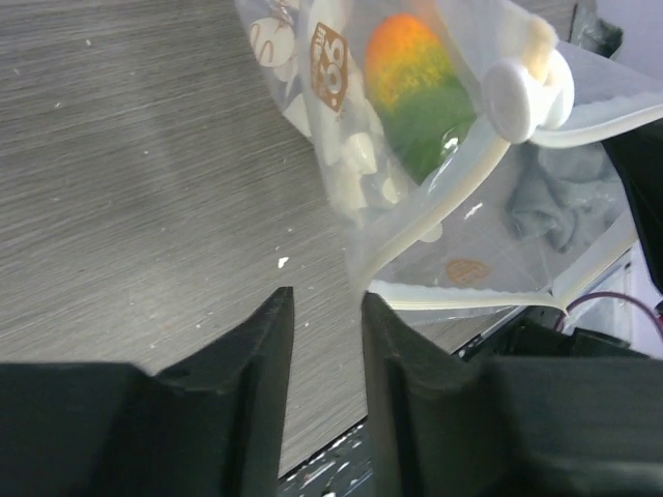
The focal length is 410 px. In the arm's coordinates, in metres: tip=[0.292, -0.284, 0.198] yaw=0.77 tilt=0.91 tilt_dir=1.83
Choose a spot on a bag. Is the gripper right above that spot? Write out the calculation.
Bag: pixel (512, 197)
Going straight down, the gripper lands at: (198, 247)
Error right in the picture ≈ 0.366 m
Error up in the picture ≈ 0.044 m
Picture right, in the arm's axes = (cos(yaw), sin(yaw)) = (cos(0.77), sin(0.77)) = (0.718, 0.696)
Picture up, in the arm's axes = (-sin(yaw), cos(yaw)) = (-0.696, 0.718)
Move = error right × picture right + error up × picture up = 0.366 × (0.718, 0.696) + 0.044 × (-0.696, 0.718) = (0.232, 0.286) m
Target = tip + move = (0.292, -0.284) + (0.232, 0.286) = (0.524, 0.002) m
Distance to move = √(0.232² + 0.286²) = 0.368 m
Lined up (within 0.02 m)? 0.368 ≥ 0.02, so no
